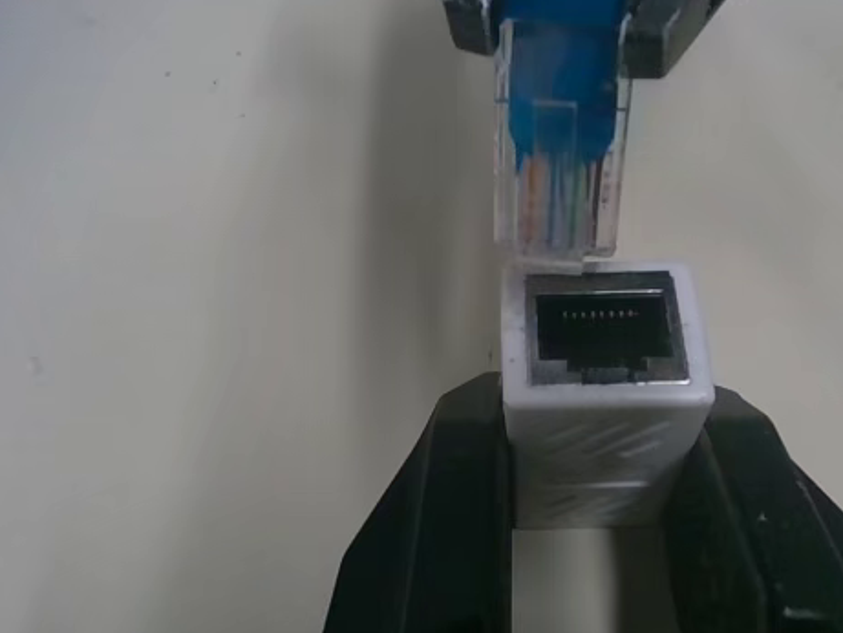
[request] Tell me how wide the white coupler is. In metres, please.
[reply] 0.02
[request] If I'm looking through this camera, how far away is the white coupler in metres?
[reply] 0.07
